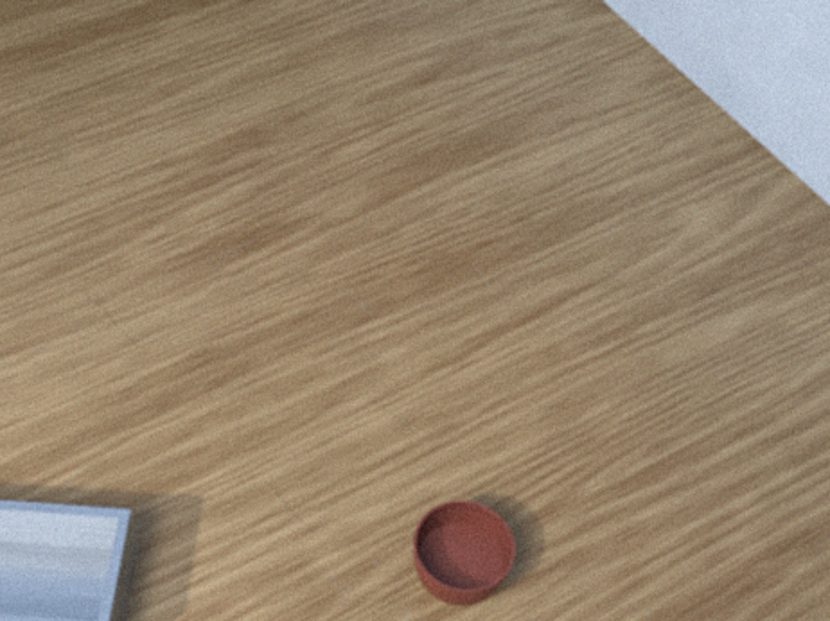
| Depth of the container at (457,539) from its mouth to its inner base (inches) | 0.7 |
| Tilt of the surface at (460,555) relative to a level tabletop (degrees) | 0 |
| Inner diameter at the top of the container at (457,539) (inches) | 1.9 |
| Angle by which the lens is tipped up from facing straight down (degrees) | 39 |
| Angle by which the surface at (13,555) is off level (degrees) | 0 |
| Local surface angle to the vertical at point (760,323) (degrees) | 90 |
